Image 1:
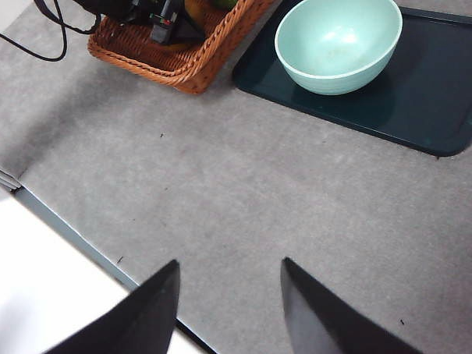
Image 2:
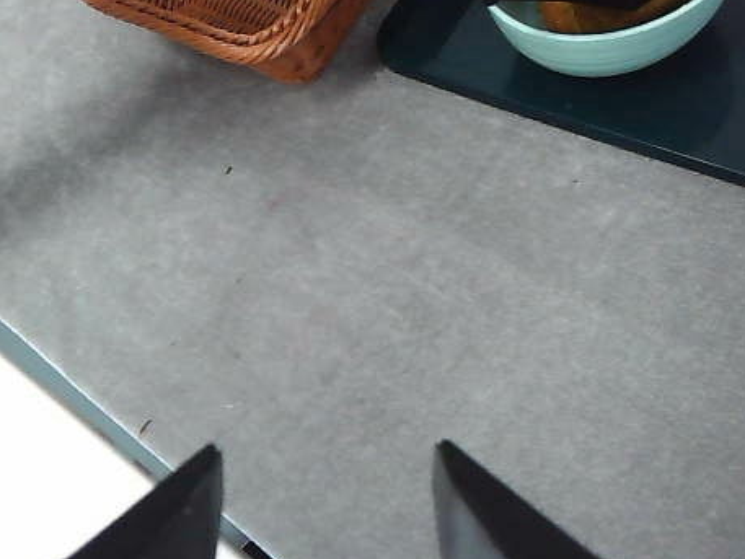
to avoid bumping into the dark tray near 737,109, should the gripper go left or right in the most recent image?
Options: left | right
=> left
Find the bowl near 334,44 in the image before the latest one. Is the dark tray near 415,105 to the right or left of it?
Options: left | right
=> right
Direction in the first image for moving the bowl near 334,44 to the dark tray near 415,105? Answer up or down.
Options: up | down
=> down
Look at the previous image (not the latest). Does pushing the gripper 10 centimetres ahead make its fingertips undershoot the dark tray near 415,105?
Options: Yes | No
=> Yes
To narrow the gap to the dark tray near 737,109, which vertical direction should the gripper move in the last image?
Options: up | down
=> up
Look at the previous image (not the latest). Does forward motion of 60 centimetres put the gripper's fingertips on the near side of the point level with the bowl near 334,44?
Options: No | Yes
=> No
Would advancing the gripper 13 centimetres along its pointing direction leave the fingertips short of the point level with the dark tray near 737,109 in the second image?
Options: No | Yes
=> Yes
